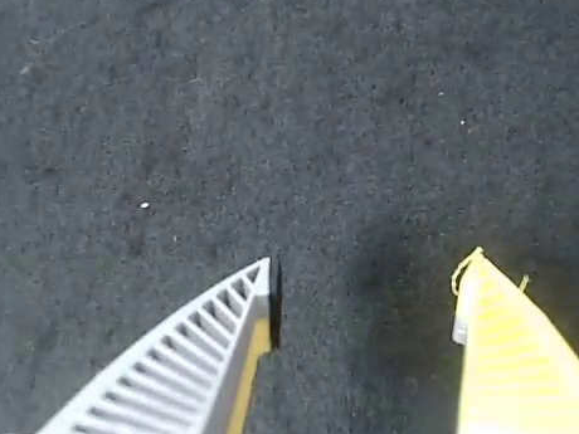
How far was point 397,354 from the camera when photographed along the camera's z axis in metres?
0.146

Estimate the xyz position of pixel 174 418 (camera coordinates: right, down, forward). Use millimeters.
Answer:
(-17, 29, 86)

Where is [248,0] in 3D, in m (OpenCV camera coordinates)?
(-0.012, -0.062, 0.163)

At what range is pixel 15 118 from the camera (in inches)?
7.11

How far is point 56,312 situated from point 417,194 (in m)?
0.109

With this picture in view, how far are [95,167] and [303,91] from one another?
0.220ft

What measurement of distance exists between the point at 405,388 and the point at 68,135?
0.398 ft

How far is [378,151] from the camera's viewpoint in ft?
0.493

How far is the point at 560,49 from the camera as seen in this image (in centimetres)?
14.0

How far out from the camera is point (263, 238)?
15.7cm

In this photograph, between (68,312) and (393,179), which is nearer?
(393,179)

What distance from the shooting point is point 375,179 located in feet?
0.492

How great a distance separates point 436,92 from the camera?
147 mm

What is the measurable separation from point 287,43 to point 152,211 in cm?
6.2

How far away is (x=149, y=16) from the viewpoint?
17.1cm

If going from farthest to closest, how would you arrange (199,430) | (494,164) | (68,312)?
(68,312), (494,164), (199,430)

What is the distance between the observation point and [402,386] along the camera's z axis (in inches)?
5.69

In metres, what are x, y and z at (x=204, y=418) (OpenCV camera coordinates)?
(-0.012, 0.029, 0.085)

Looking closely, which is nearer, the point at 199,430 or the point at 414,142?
the point at 199,430

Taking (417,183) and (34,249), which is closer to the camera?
(417,183)

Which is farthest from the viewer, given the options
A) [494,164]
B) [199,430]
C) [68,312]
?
[68,312]

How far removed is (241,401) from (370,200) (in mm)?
67
